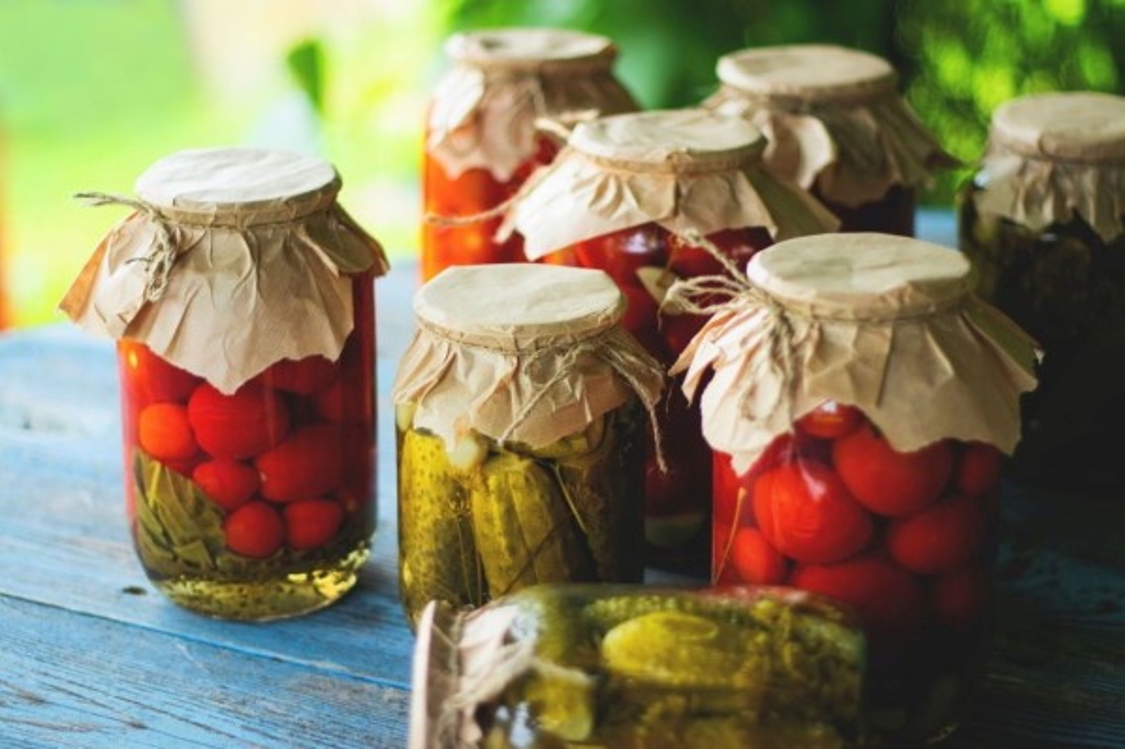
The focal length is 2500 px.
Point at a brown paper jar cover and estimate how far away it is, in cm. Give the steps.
Pixel: (860, 347)
Endpoints: (691, 347), (1037, 350)
Apparent span = √((1037 − 691)² + (350 − 347)²) = 346 px
Actual span ≈ 12.3 cm
Distance from the camera = focal length × actual span / apparent span = 2500 × 12.3 / 346 = 88.9 cm
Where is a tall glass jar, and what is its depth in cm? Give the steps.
Pixel: (866, 452)
Endpoints: (821, 238), (926, 738)
Apparent span = √((926 − 821)² + (738 − 238)²) = 511 px
Actual span ≈ 18.4 cm
Distance from the camera = focal length × actual span / apparent span = 2500 × 18.4 / 511 = 90.0 cm
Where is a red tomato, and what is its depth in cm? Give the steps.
Pixel: (870, 593)
Endpoints: (798, 567), (922, 614)
Apparent span = √((922 − 798)² + (614 − 567)²) = 133 px
Actual span ≈ 4.8 cm
Distance from the camera = focal length × actual span / apparent span = 2500 × 4.8 / 133 = 90.2 cm
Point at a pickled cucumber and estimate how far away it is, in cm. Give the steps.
Pixel: (433, 529)
Endpoints: (418, 431), (444, 599)
Apparent span = √((444 − 418)² + (599 − 431)²) = 170 px
Actual span ≈ 6.6 cm
Distance from the camera = focal length × actual span / apparent span = 2500 × 6.6 / 170 = 97.1 cm
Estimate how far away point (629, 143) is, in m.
1.04
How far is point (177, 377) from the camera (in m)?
0.99
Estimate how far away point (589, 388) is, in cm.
93.2
